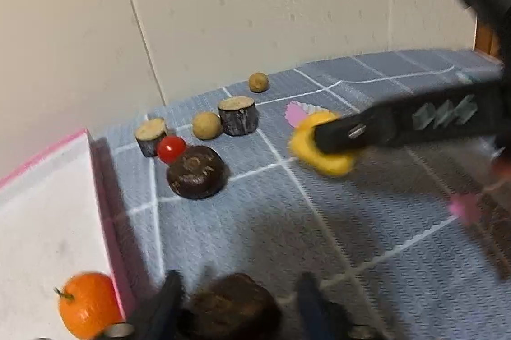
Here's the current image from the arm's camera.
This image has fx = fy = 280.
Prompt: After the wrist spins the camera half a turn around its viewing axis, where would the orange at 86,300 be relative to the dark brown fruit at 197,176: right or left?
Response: Right.

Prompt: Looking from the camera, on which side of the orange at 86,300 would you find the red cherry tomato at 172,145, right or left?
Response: Right.

